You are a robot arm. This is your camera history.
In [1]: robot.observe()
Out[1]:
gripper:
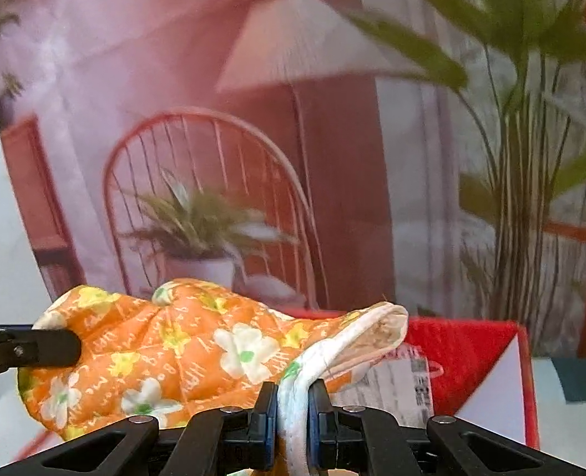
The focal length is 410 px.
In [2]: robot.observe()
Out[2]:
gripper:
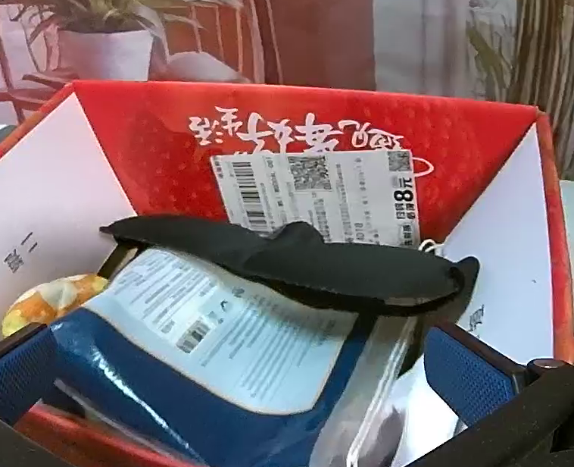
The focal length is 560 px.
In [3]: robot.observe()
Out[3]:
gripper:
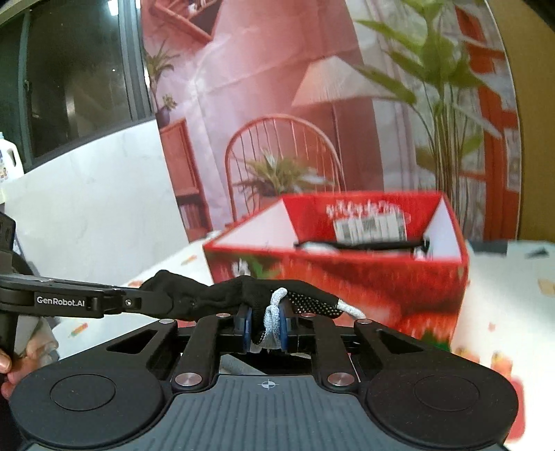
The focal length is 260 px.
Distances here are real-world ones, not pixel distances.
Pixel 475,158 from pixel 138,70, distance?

165.1 centimetres.

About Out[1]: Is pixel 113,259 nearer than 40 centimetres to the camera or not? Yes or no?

No.

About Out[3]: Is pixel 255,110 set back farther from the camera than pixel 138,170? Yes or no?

No.

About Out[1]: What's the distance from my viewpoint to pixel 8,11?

67.0 centimetres.

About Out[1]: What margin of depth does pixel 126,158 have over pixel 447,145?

19.8 centimetres.

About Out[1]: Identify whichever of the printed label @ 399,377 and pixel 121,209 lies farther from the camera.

Pixel 121,209.

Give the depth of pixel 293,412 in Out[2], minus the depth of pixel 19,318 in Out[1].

-81.8 centimetres.

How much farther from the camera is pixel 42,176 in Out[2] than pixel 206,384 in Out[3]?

29.1 centimetres.

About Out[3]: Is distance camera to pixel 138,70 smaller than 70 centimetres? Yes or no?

No.

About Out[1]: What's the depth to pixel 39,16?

64.6 centimetres.

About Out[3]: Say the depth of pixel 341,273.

24.1 centimetres.

